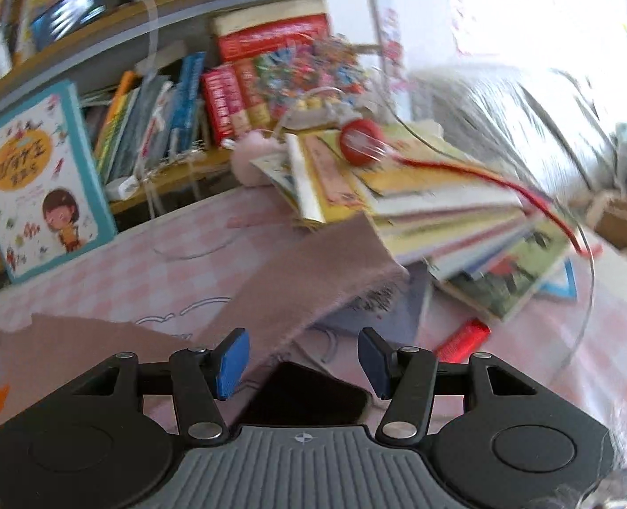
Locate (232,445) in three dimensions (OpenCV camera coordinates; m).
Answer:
(-0.015, 0.035, 0.052)

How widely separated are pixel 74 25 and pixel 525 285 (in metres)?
0.626

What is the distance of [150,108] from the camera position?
46.6cm

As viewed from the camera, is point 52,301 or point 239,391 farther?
point 52,301

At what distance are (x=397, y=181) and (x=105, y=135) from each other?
47.2 cm

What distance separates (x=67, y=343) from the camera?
0.270 meters

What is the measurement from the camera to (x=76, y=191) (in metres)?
0.412

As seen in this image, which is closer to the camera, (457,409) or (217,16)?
(457,409)

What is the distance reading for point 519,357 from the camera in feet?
0.639

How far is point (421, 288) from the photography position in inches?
9.18

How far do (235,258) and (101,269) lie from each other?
8.27 inches

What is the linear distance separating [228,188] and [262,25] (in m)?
0.295

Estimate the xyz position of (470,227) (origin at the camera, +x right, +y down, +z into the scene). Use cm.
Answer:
(12.3, -2.1, 23.8)

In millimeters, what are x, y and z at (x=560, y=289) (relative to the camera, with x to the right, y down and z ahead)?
(212, 29, 224)

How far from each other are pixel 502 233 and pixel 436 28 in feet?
2.713

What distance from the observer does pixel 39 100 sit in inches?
13.70

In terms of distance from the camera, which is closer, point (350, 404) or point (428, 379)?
point (428, 379)

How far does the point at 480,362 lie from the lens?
7.9 cm

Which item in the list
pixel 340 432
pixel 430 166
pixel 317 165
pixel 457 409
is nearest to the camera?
pixel 340 432

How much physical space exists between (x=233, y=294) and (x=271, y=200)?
173 millimetres

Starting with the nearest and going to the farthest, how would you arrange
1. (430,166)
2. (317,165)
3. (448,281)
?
(448,281)
(430,166)
(317,165)

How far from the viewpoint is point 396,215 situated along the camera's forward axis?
0.779 ft

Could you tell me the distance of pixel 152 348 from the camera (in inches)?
9.97
